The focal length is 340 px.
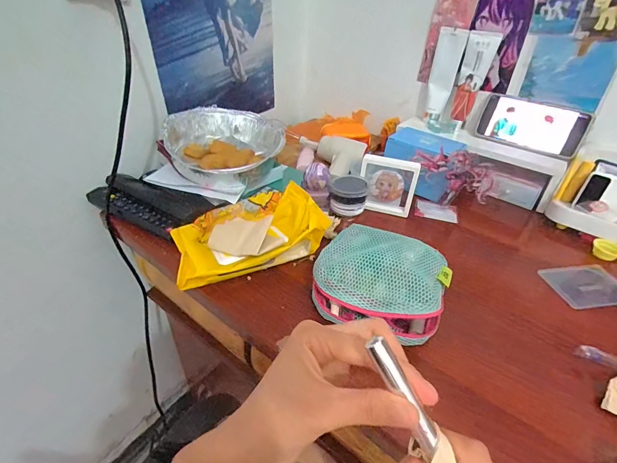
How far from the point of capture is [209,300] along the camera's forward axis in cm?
42.8

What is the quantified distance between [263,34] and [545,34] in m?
0.50

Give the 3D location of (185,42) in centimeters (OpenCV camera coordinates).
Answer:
(-20.1, -30.7, 55.8)

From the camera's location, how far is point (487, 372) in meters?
0.40

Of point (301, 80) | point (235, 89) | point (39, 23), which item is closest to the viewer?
point (39, 23)

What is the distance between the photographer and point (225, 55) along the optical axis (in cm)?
63.5

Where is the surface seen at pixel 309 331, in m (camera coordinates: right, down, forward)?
(0.001, 0.064, 0.219)

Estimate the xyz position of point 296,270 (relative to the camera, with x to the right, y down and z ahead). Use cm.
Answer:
(-1.7, 5.3, 46.6)

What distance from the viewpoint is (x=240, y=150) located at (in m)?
0.58

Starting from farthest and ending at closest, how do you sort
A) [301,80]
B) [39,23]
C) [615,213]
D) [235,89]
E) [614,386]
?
[301,80] > [235,89] > [615,213] > [39,23] > [614,386]

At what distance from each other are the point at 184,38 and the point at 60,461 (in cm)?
87.8

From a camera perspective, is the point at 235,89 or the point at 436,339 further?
the point at 235,89

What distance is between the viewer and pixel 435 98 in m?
0.68

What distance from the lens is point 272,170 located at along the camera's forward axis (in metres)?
0.56

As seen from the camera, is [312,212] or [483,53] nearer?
[312,212]

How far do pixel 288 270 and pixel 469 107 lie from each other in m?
0.47

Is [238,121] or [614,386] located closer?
[614,386]

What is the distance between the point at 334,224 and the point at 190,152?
26.5 centimetres

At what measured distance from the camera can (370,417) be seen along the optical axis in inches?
7.01

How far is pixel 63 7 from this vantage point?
0.42 meters

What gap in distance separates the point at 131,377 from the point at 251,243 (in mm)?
611

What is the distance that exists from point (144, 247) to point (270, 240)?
24.9 centimetres

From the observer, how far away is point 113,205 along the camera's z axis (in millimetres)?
506
